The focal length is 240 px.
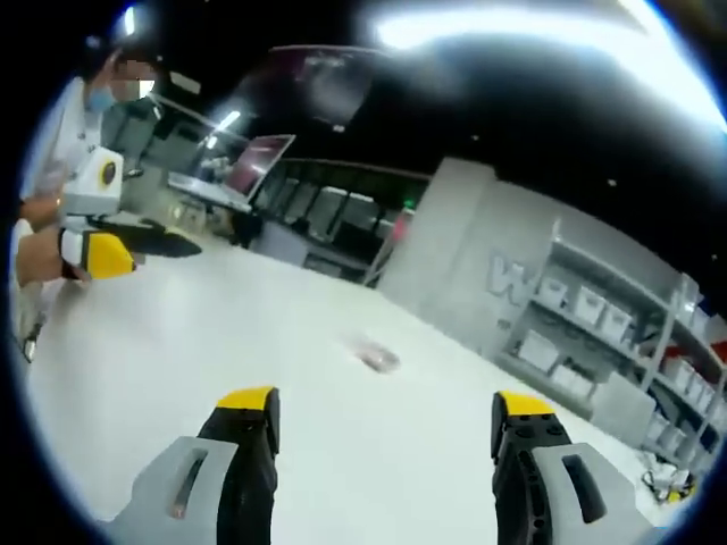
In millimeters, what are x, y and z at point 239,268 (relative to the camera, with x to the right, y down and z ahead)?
(-344, -36, 515)

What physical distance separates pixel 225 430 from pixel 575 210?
11.003ft

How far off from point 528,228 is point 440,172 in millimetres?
1410

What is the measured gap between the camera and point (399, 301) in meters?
2.984

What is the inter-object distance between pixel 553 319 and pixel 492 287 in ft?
2.716

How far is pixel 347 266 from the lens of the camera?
2.856 m

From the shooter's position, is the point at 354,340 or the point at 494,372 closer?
the point at 354,340

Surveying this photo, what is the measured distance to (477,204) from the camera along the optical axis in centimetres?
267.7

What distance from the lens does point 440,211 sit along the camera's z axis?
9.558 ft

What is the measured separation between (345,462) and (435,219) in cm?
301.0

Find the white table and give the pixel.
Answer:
(170, 341)

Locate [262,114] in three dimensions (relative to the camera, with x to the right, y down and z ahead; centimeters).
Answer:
(-38.4, -55.5, 57.5)

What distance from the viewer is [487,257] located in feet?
8.826

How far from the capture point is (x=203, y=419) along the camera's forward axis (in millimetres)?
137

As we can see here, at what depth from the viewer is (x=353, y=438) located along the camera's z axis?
0.713ft

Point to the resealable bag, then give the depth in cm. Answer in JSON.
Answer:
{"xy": [375, 357], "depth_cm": 40.1}

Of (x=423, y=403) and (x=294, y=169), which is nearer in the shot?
(x=423, y=403)

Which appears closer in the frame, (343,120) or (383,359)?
(383,359)

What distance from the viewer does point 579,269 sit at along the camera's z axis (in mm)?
1839
